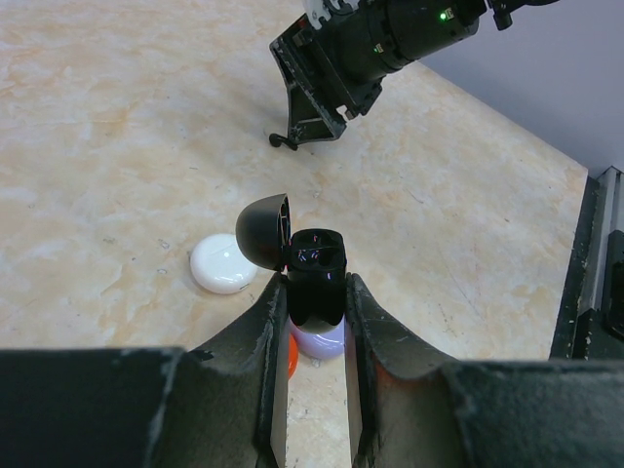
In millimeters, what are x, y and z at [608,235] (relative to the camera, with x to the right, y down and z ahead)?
(396, 1, 511)

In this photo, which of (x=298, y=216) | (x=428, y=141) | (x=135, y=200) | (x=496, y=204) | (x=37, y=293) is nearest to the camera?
(x=37, y=293)

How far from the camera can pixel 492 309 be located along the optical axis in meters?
0.360

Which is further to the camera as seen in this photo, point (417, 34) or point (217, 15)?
point (217, 15)

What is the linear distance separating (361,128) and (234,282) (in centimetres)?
29.8

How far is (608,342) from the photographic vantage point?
37.7 centimetres

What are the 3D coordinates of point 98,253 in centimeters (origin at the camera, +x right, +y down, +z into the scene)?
(-15.7, 1.3, 27.3)

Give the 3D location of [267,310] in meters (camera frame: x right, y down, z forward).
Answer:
(-0.013, 0.021, 0.103)

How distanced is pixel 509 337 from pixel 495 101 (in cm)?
51.9

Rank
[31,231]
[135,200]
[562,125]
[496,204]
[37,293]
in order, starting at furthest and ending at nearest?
[562,125]
[496,204]
[135,200]
[31,231]
[37,293]

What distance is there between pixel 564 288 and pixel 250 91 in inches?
16.96

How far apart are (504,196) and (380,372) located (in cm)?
49.0

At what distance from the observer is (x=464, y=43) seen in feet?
2.233

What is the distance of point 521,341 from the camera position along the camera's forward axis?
13.57 inches

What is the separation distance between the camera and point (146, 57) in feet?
1.447

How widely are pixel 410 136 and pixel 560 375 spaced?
0.511 m

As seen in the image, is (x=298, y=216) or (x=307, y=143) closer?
(x=298, y=216)

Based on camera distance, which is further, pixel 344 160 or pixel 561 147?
pixel 561 147

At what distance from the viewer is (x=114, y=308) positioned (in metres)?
0.252

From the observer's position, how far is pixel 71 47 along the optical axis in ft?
1.346

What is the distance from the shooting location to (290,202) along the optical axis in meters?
0.365

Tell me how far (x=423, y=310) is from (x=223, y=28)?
47.6 cm

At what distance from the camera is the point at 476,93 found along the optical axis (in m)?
0.712
